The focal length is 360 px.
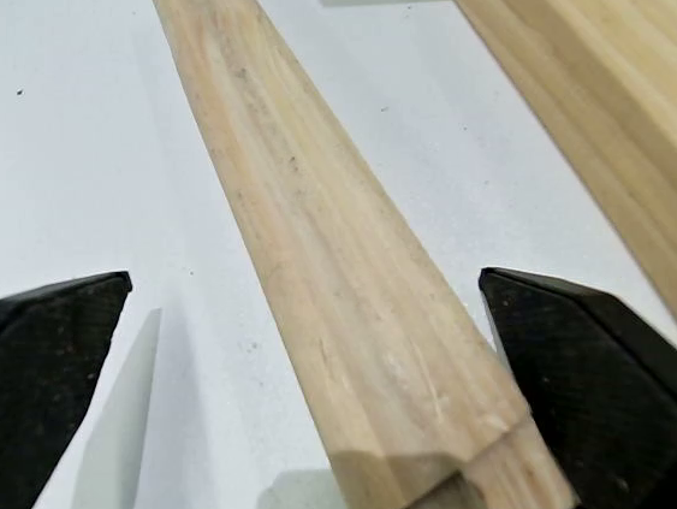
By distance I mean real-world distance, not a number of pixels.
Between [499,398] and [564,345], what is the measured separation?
1.6cm

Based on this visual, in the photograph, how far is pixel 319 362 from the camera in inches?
2.99

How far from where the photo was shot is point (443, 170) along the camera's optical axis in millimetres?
132

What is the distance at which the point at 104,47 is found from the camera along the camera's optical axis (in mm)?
179

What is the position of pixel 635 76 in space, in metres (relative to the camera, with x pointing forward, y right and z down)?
(0.112, 0.088, -0.052)

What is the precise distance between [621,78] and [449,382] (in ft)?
0.348

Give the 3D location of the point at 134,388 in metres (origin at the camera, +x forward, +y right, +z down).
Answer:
(0.103, -0.060, 0.039)

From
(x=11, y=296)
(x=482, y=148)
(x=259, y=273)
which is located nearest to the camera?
(x=11, y=296)

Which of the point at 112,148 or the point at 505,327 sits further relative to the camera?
the point at 112,148

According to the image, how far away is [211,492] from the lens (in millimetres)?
89

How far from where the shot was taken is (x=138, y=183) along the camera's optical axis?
0.445 ft

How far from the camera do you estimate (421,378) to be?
0.074 m

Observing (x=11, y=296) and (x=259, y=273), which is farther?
(x=259, y=273)

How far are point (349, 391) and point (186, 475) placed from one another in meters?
0.055

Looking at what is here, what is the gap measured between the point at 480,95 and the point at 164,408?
6.18 inches

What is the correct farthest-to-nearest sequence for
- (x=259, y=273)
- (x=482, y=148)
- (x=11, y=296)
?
(x=482, y=148)
(x=259, y=273)
(x=11, y=296)

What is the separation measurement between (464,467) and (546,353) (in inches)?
1.06

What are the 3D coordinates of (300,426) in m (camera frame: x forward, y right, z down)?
(0.096, -0.010, 0.046)

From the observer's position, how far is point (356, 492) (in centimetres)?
6.6

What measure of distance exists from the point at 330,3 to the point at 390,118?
0.079 meters

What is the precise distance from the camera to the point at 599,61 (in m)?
0.118

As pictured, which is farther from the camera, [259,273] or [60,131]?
[60,131]

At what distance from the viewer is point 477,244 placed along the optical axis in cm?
11.8
